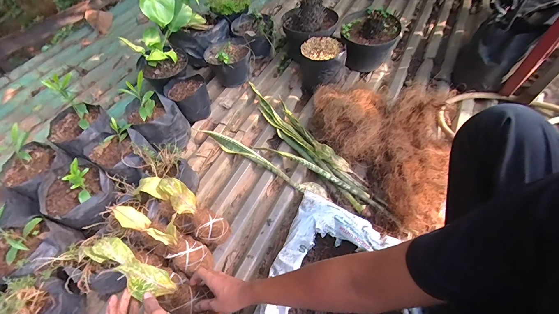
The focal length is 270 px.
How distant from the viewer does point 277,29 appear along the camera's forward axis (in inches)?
47.22

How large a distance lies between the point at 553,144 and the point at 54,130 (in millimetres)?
1080

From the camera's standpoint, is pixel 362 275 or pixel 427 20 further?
pixel 427 20

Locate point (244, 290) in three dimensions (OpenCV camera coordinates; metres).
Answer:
(-0.065, 0.249, 0.506)

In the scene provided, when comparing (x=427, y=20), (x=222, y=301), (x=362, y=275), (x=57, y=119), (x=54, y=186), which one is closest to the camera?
(x=362, y=275)

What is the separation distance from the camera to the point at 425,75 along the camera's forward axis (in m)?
1.004

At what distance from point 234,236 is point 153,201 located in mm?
221

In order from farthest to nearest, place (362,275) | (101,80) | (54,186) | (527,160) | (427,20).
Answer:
(427,20) → (101,80) → (54,186) → (527,160) → (362,275)

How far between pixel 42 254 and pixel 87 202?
0.133 m

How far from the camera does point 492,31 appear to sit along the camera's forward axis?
832 mm

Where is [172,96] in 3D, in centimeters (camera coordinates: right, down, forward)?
(-35.4, -20.0, 89.7)

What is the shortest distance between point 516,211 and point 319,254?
38.8cm

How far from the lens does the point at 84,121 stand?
0.742m

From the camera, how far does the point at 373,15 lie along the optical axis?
37.01 inches

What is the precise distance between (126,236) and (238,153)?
37.3cm

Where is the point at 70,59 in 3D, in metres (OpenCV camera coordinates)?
(-0.912, -0.423, 1.178)

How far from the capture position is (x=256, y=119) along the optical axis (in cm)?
93.6

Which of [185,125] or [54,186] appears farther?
[185,125]

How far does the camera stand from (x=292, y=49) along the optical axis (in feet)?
3.432

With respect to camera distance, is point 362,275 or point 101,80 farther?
point 101,80

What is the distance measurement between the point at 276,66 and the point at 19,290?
0.953 m

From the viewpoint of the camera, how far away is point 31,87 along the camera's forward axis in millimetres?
1070

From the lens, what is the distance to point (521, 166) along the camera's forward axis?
0.399 meters
